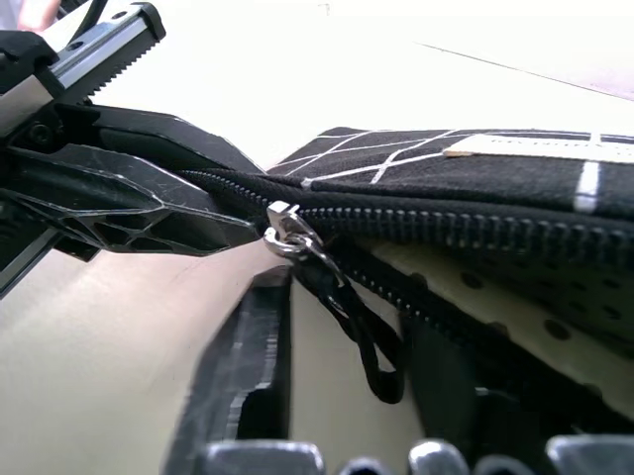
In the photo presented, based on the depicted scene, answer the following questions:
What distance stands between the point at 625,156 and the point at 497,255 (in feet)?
0.083

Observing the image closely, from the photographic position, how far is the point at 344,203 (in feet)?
0.225

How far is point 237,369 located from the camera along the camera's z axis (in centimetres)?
6.1

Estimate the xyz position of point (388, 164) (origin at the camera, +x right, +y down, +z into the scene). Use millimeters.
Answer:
(16, -16, 83)

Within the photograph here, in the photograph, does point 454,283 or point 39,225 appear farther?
point 39,225

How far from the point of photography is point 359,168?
0.085 m

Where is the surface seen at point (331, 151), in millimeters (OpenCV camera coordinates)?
(5, -23, 103)

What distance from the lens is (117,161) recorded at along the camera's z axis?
0.088m

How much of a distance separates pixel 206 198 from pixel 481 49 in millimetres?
190

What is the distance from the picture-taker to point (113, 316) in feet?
0.593

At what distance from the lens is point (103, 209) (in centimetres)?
8.9

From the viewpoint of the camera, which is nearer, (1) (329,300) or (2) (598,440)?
(2) (598,440)

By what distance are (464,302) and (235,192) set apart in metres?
0.050

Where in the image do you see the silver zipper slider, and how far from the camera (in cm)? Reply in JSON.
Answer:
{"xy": [283, 227], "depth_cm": 7.6}

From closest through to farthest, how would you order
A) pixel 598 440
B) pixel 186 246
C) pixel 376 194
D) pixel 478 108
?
1. pixel 598 440
2. pixel 376 194
3. pixel 186 246
4. pixel 478 108

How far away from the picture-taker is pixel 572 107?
6.63 inches

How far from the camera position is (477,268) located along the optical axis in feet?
0.212

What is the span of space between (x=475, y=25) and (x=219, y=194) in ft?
0.680

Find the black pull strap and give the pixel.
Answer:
[369, 340]
